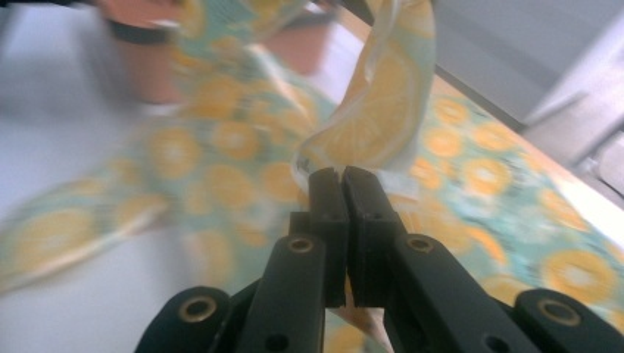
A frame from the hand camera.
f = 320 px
- Camera-to-handle strap near (383, 96) range? A rough figure will do.
- 132 millimetres.
- From where this photo was taken, how far away is the surface at (36, 250)? A rough figure will do.
- 226 millimetres.
- the surface at (462, 43) vs the surface at (495, 197), which is further away
- The surface at (462, 43).
- I need to know which is nearer the camera, the surface at (598, 52) or the surface at (44, 119).
- The surface at (44, 119).
